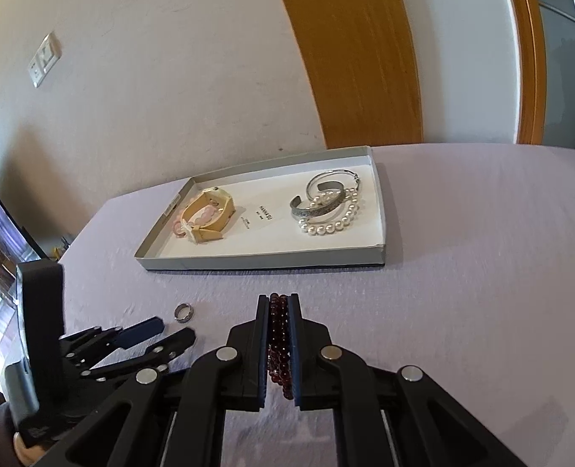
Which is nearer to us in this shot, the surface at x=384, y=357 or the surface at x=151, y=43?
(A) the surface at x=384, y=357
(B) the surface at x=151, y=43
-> (A) the surface at x=384, y=357
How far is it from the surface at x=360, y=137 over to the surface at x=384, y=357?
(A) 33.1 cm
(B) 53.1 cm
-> (A) 33.1 cm
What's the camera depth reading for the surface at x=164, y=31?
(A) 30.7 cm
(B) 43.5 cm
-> (A) 30.7 cm
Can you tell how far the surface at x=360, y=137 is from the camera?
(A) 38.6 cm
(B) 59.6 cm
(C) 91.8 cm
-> (A) 38.6 cm
